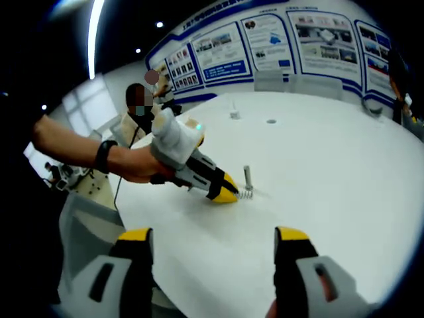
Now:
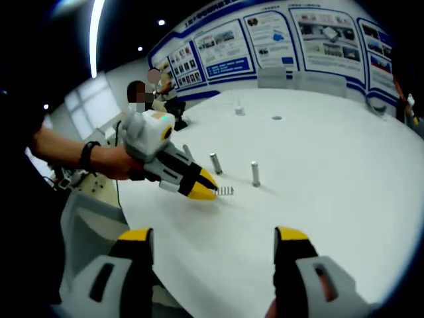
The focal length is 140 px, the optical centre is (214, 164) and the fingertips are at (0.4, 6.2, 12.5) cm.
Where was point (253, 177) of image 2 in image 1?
[245, 181]
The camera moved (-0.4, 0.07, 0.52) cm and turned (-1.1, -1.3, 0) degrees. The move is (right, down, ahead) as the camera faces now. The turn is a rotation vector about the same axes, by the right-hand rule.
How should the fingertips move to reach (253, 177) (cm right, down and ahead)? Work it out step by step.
Same point in image 1: (245, 181)
Lens distortion: small
Corrected for the turn = (245, 181) rotated by (1.1, 1.3, 0) degrees = (248, 178)
Parallax in x = 248 - 253 = -5 px, too small to triangulate
Estimated depth ≈ 26.5 cm
Right of the camera ≈ 7.7 cm
Down from the camera ≈ 2.7 cm
Offset = (right, down, depth) - fingertips = (7.7, 2.7, 26.5) - (0.4, 6.2, 12.5) = (7.3, -3.5, 14.0) cm
Between the fingers? no
